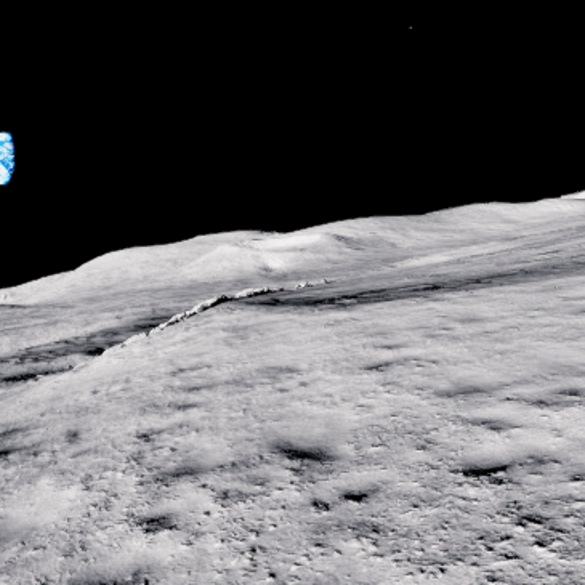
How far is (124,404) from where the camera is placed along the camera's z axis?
11.6 m

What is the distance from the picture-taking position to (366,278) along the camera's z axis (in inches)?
1191

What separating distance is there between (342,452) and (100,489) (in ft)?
11.4

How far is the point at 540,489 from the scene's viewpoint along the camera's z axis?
4.58m

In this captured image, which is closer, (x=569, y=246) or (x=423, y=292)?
(x=423, y=292)

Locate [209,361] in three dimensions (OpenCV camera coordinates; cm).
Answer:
(-205, 178, 1285)

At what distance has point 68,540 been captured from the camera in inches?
234

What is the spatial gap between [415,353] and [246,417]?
336 centimetres

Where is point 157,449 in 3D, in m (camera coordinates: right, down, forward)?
(-2.09, 2.50, 8.03)

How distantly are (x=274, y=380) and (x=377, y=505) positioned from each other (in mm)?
5201

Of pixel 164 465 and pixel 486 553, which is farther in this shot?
pixel 164 465

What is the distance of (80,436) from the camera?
10.0 meters

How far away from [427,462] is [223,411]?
4.38 m

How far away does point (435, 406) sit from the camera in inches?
275

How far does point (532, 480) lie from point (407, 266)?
2892 cm

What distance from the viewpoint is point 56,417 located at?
494 inches

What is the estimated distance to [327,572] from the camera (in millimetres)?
4144

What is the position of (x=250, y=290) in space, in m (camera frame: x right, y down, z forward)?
(-2.52, 0.06, 32.21)

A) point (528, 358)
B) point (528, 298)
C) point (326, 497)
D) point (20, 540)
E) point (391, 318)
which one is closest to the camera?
point (326, 497)

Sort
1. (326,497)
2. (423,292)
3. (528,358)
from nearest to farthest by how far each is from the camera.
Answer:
(326,497), (528,358), (423,292)

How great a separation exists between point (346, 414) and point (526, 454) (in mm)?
2820

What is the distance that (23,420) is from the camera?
13.5 metres
